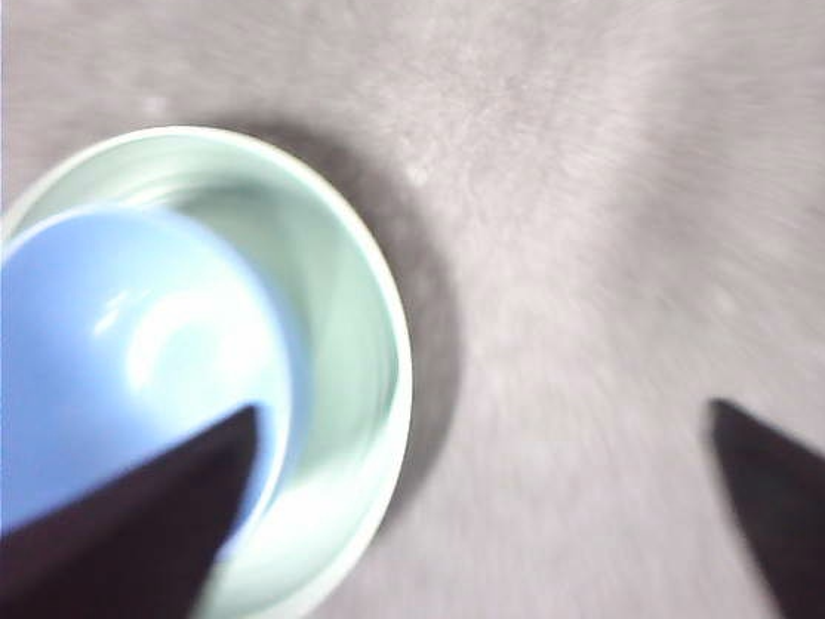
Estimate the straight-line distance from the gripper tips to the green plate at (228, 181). 198 millimetres
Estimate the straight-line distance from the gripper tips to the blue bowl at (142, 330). 199 millimetres
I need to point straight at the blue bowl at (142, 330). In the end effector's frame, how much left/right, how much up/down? left by 137 millimetres, then down by 50 millimetres
